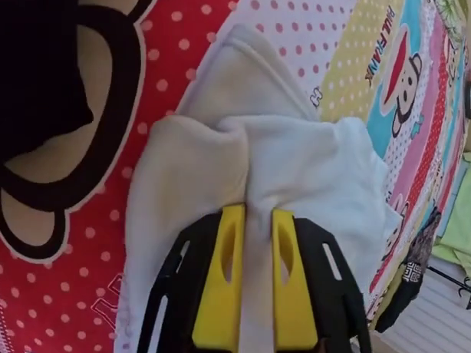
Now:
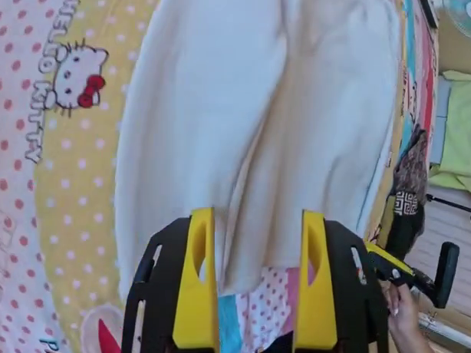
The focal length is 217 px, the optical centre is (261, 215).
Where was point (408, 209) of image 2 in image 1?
[414, 277]
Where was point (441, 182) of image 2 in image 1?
[439, 254]
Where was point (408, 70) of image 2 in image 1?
[441, 163]
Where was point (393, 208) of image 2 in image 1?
[403, 275]
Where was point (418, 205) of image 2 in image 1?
[420, 274]
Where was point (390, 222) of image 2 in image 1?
[397, 286]
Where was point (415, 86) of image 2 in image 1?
[442, 175]
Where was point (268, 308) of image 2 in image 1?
hidden
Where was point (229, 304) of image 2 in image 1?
hidden
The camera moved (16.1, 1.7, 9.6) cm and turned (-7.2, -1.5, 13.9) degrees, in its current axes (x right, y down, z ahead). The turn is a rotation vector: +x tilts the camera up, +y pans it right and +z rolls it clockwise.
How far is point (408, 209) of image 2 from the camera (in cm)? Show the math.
Same point in image 1: (414, 277)
Lens distortion: too large to triangulate
Estimated depth ≈ 57.4 cm
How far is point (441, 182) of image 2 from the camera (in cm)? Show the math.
Same point in image 1: (439, 254)
Lens distortion: too large to triangulate
Estimated depth ≈ 141.1 cm
